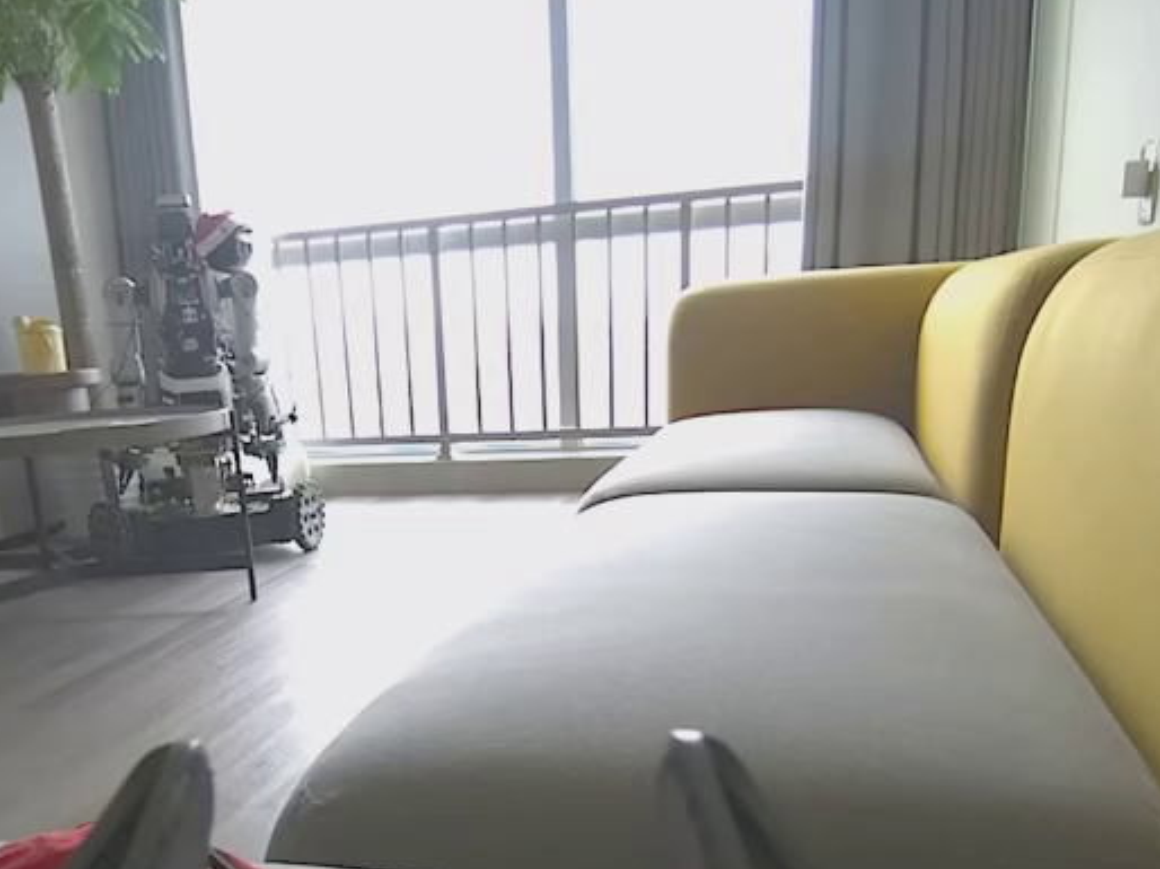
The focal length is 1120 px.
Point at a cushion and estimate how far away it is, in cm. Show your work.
Pixel: (700, 459)
Edge pixels: (627, 460), (918, 450)
Apparent size = sqrt((918 - 627)^2 + (460 - 450)^2) = 291 px
Actual size: about 47.7 cm
Distance from the camera = focal length * actual size / apparent size = 1120 * 47.7 / 291 = 183.6 cm
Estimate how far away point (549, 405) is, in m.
3.695
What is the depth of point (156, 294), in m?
2.862
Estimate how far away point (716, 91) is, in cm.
329.6
